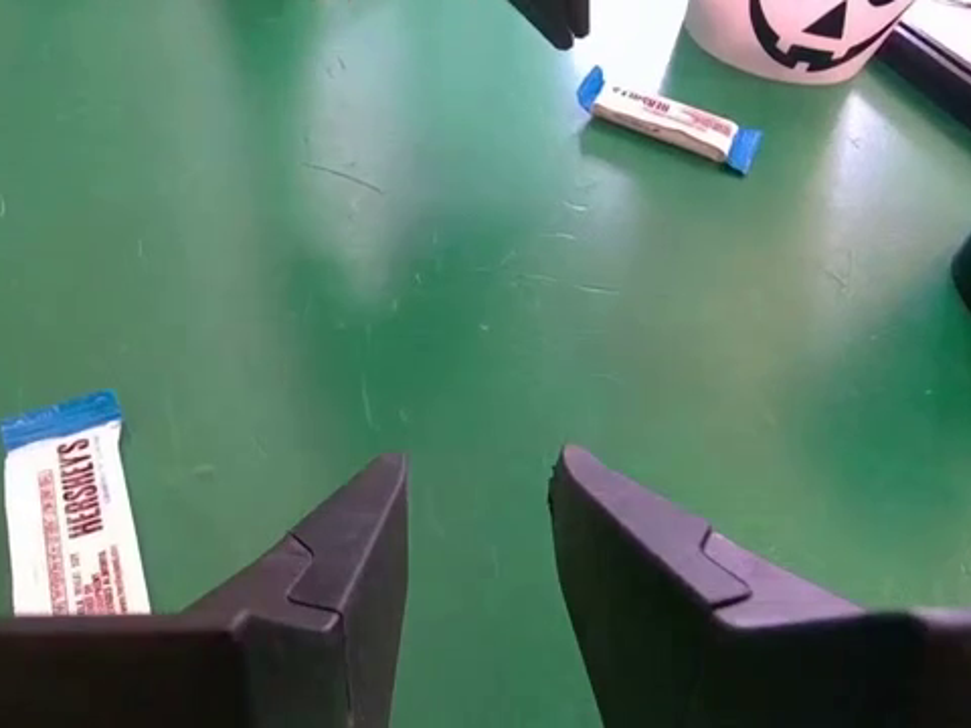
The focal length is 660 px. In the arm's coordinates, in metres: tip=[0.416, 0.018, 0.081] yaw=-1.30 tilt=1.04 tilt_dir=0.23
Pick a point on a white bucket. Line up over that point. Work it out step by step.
White bucket: at (798, 41)
Spot straight below the gripper: (442, 636)
Error right in the picture: about 0.196 m
Error up in the picture: about 0.311 m
Picture right, in the arm's axes = (cos(yaw), sin(yaw)) = (cos(-1.30), sin(-1.30)) = (0.267, -0.964)
Picture up, in the arm's axes = (-sin(yaw), cos(yaw)) = (0.964, 0.267)
Move = error right * picture right + error up * picture up = 0.196 * (0.267, -0.964) + 0.311 * (0.964, 0.267) = (0.352, -0.106) m
New position = tip + move = (0.416, 0.018) + (0.352, -0.106) = (0.768, -0.088) m
Length of the move = sqrt(0.352^2 + (-0.106)^2) = 0.368 m
Already lined up (within 0.02 m)? 0.368 >= 0.02, so no
